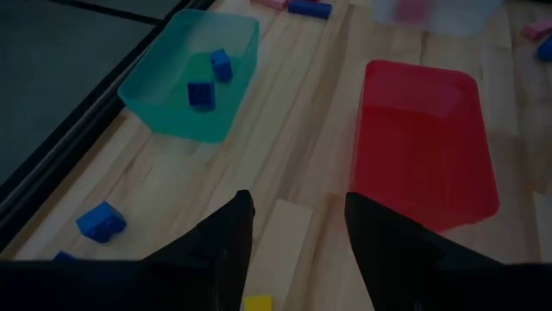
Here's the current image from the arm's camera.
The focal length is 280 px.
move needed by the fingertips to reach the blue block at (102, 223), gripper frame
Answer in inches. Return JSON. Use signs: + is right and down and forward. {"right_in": -7.3, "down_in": 3.9, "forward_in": 5.5}
